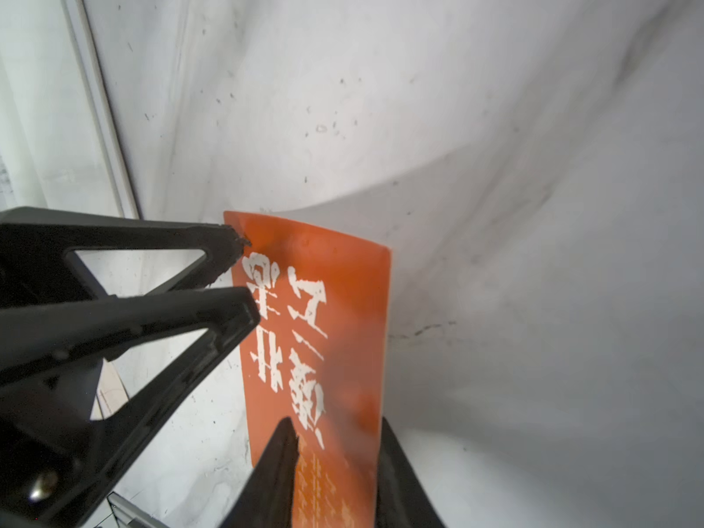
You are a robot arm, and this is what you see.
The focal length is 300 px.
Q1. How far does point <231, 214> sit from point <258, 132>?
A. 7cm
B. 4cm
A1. B

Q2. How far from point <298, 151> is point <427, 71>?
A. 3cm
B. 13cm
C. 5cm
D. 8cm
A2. C

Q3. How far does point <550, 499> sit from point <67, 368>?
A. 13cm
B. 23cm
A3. A

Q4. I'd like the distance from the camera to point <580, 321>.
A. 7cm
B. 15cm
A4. A

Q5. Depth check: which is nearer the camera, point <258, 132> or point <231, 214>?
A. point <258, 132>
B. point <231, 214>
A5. A

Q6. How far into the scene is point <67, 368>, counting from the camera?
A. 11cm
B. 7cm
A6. B

